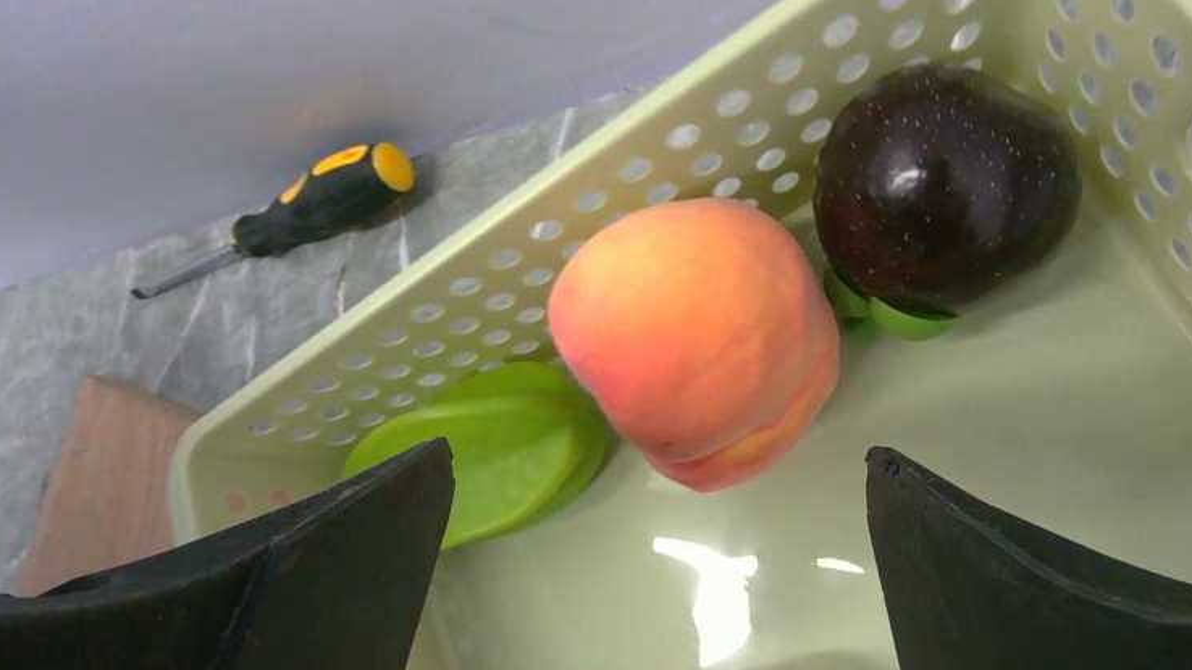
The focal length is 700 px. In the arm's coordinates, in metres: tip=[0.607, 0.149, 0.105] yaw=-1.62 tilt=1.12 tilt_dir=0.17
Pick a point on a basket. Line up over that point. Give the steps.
Basket: pixel (1128, 402)
Where the gripper would land: (714, 468)
Error right in the image ≈ 0.100 m
Error up in the image ≈ 0.018 m
Image right, in the arm's axes = (cos(yaw), sin(yaw)) = (cos(-1.62), sin(-1.62)) = (-0.049, -0.999)
Image up, in the arm's axes = (-sin(yaw), cos(yaw)) = (0.999, -0.049)
Move = error right · image right + error up · image up = 0.100 · (-0.049, -0.999) + 0.018 · (0.999, -0.049) = (0.013, -0.101) m
New position = tip + move = (0.607, 0.149) + (0.013, -0.101) = (0.620, 0.048) m
Distance to move = √(0.013² + (-0.101)²) = 0.102 m
Lined up before the move (within 0.02 m)? 0.102 ≥ 0.02, so no
